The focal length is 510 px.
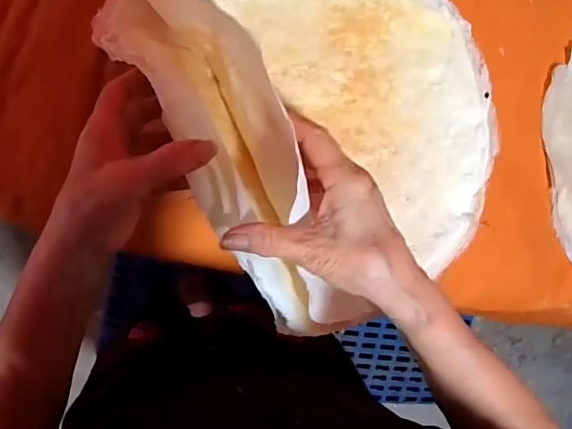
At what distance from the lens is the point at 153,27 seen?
400mm

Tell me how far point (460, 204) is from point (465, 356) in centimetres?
20.7

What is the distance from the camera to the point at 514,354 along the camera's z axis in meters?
1.56

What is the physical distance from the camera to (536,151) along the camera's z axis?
1.672 ft

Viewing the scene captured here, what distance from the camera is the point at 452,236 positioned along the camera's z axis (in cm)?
47.9

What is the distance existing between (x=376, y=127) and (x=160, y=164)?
250 millimetres

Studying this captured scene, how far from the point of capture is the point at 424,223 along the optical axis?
1.550 ft

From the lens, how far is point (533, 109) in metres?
0.51

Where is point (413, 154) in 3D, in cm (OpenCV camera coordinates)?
(12.3, -5.4, 47.2)

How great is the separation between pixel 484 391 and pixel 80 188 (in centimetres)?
29.2

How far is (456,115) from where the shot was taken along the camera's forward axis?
0.48 m

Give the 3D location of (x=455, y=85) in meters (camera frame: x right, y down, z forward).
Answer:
(0.173, -0.123, 0.476)

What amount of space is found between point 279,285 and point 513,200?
0.29 meters

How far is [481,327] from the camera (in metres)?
1.49

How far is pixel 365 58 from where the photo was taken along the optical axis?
1.530 ft

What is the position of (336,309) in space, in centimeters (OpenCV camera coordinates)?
(4.4, 8.2, 42.8)

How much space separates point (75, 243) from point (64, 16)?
267 mm
